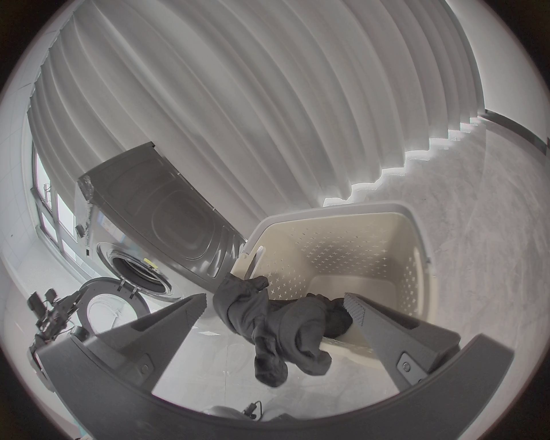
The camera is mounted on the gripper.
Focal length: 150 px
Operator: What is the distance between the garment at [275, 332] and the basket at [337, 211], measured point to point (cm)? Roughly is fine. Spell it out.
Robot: twenty-six centimetres
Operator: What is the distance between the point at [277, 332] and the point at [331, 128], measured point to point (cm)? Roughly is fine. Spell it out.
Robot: seventy-four centimetres
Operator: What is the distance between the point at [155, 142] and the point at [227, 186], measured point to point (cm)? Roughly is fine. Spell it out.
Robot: forty-two centimetres
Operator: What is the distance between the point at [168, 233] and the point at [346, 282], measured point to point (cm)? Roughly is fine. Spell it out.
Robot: sixty-six centimetres
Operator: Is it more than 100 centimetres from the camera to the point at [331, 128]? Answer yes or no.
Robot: no
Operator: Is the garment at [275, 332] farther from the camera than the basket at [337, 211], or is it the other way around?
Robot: the basket
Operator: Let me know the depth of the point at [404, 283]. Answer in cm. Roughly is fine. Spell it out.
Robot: twenty-four centimetres
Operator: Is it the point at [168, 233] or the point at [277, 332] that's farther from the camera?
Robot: the point at [168, 233]
